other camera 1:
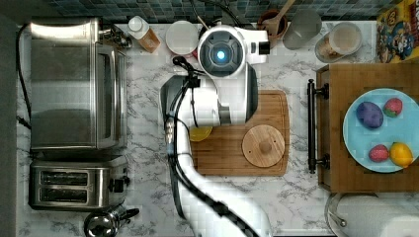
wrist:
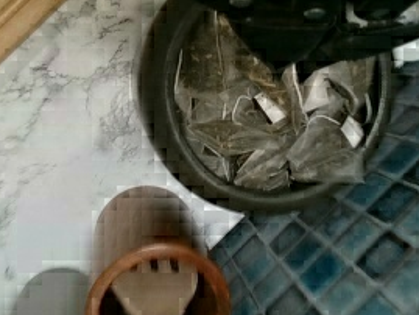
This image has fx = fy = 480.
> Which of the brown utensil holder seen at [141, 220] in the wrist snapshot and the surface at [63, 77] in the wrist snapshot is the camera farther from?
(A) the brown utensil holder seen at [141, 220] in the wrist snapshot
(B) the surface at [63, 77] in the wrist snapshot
(B) the surface at [63, 77] in the wrist snapshot
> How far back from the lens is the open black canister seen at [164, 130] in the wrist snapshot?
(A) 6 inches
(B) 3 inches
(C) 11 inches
(C) 11 inches
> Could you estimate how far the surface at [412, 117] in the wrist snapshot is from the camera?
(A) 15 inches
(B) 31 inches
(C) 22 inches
(A) 15 inches
